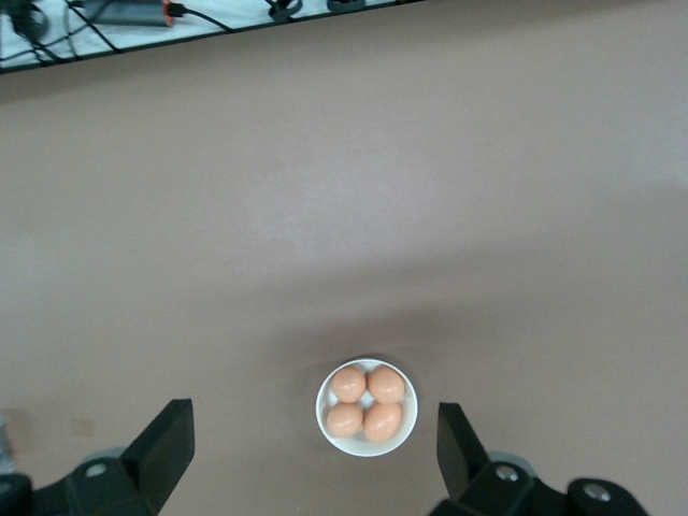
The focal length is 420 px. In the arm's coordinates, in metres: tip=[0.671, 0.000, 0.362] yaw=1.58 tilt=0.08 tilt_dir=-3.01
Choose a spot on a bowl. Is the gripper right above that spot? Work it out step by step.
Bowl: pixel (357, 445)
Where the gripper would land: (338, 297)
Offset right in the picture ≈ 0.021 m
Offset up in the picture ≈ -0.178 m
Picture right, in the arm's axes = (cos(yaw), sin(yaw)) = (cos(1.58), sin(1.58)) = (-0.009, 1.000)
Picture up, in the arm's axes = (-sin(yaw), cos(yaw)) = (-1.000, -0.009)
Move = offset right × picture right + offset up × picture up = 0.021 × (-0.009, 1.000) + (-0.178) × (-1.000, -0.009) = (0.178, 0.023) m
Goal = tip + move = (0.671, 0.000) + (0.178, 0.023) = (0.849, 0.023) m
Length of the move = √(0.178² + 0.023²) = 0.179 m
Lined up (within 0.02 m)? 0.179 ≥ 0.02, so no
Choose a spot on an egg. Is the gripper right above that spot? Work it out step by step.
Egg: pixel (383, 418)
Where the gripper would land: (338, 297)
Offset right in the picture ≈ 0.052 m
Offset up in the picture ≈ -0.139 m
Picture right, in the arm's axes = (cos(yaw), sin(yaw)) = (cos(1.58), sin(1.58)) = (-0.009, 1.000)
Picture up, in the arm's axes = (-sin(yaw), cos(yaw)) = (-1.000, -0.009)
Move = offset right × picture right + offset up × picture up = 0.052 × (-0.009, 1.000) + (-0.139) × (-1.000, -0.009) = (0.139, 0.053) m
Goal = tip + move = (0.671, 0.000) + (0.139, 0.053) = (0.810, 0.053) m
Length of the move = √(0.139² + 0.053²) = 0.149 m
Lined up (within 0.02 m)? 0.149 ≥ 0.02, so no
